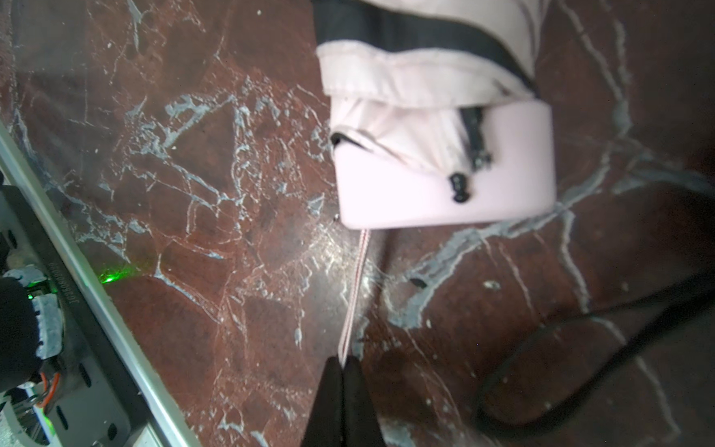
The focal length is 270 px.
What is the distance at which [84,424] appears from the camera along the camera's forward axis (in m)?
0.156

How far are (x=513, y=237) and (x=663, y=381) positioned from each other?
0.158ft

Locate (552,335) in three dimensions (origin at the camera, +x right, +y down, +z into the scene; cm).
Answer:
(5.7, 3.0, 8.5)

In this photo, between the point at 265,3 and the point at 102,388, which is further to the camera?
the point at 102,388

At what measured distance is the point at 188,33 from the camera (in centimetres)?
12.6

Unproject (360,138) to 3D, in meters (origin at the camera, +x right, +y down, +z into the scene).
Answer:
(0.001, -0.020, 0.068)

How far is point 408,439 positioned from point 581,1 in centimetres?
13.9

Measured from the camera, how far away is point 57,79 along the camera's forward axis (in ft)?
0.549

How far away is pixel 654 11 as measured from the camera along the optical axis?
73mm

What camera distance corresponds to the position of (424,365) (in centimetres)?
9.8

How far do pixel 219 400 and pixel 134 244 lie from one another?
0.093 m

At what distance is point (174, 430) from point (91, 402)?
0.059 m

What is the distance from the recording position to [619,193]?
78 millimetres

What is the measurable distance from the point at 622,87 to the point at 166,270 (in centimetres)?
19.3

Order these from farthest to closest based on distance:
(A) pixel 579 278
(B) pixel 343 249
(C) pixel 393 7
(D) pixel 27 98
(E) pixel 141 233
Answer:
(D) pixel 27 98 → (E) pixel 141 233 → (B) pixel 343 249 → (A) pixel 579 278 → (C) pixel 393 7

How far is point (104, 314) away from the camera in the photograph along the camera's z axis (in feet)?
0.523

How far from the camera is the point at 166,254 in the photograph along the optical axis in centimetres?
14.0

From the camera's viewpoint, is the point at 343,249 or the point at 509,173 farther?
the point at 343,249

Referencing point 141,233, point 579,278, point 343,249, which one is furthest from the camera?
point 141,233

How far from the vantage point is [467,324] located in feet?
0.304

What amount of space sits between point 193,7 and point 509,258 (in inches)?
6.66

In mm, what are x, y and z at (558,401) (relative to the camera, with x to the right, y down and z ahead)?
(59, 49, 86)

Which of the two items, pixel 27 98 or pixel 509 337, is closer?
pixel 509 337
